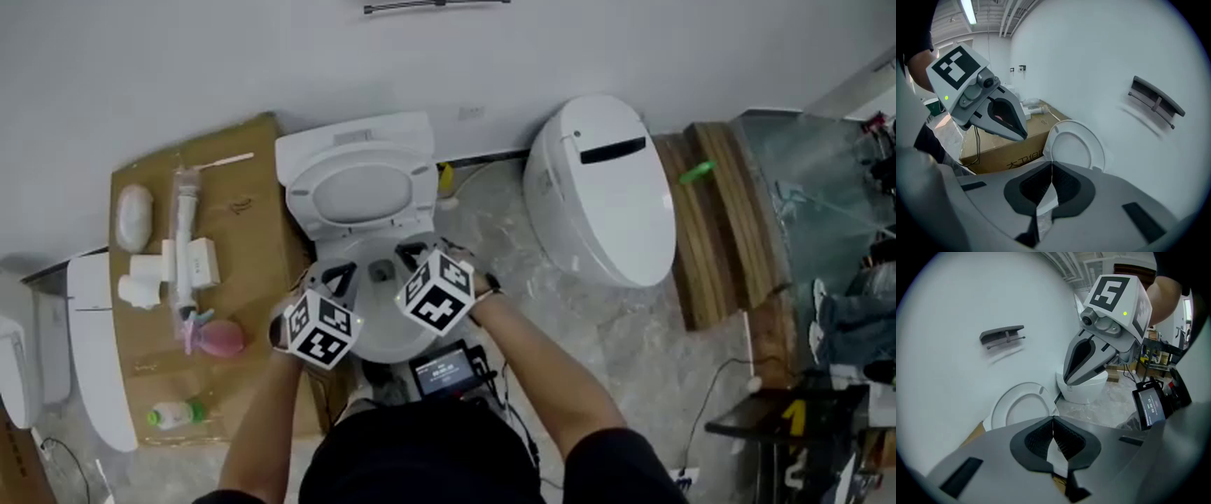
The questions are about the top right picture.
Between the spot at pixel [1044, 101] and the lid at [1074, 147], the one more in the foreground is the lid at [1074, 147].
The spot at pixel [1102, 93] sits 401 millimeters from the camera.
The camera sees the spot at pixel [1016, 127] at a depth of 142 millimeters.
